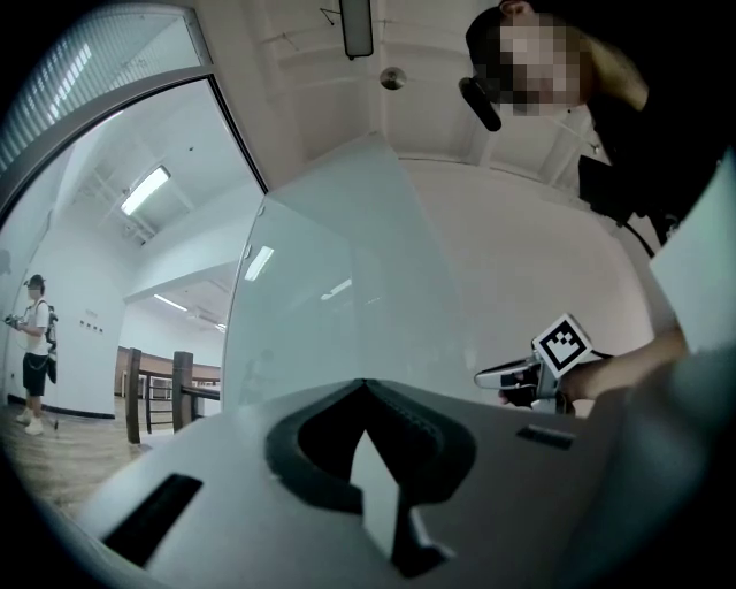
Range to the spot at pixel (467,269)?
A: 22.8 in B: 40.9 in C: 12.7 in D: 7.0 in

B

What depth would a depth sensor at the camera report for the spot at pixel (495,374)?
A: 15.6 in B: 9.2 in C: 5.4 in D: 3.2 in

B

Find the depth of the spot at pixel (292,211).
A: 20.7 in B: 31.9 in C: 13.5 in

B

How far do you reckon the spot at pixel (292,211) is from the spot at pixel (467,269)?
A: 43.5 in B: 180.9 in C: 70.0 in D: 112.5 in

A

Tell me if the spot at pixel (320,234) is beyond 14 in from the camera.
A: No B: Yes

B

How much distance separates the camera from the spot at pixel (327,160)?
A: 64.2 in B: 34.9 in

B

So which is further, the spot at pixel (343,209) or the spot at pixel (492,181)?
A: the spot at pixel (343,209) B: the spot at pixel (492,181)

B

